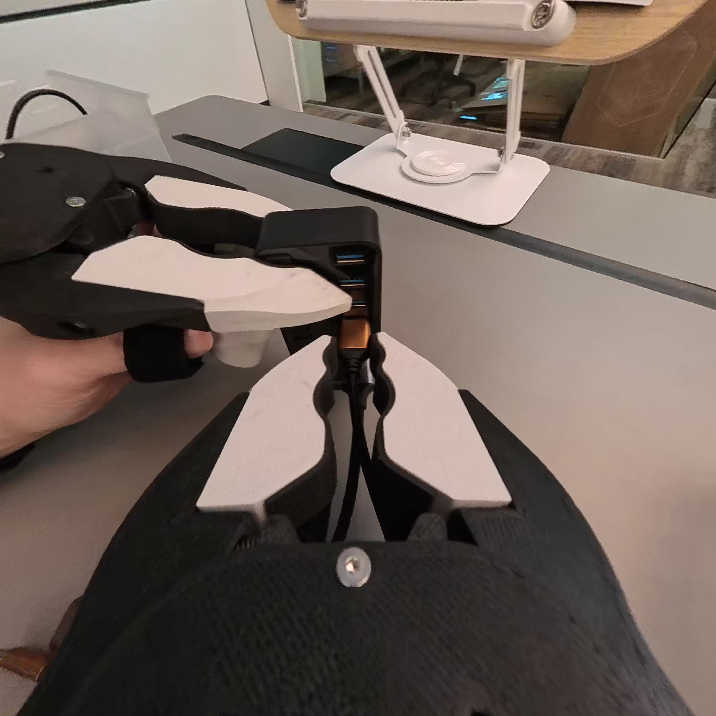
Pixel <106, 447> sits 18.1 centimetres from the camera.
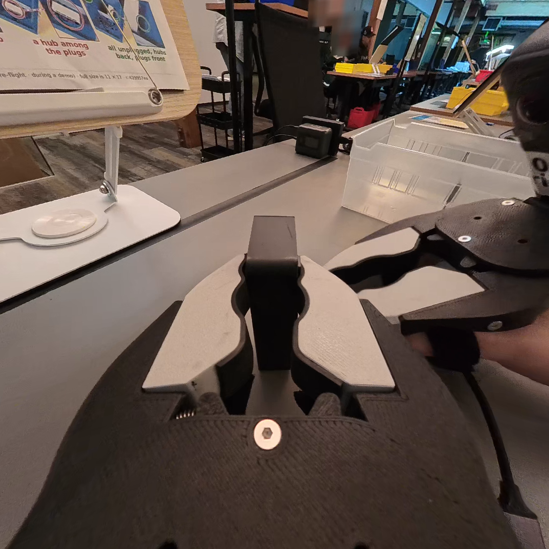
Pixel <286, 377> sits 17.3 centimetres from the camera.
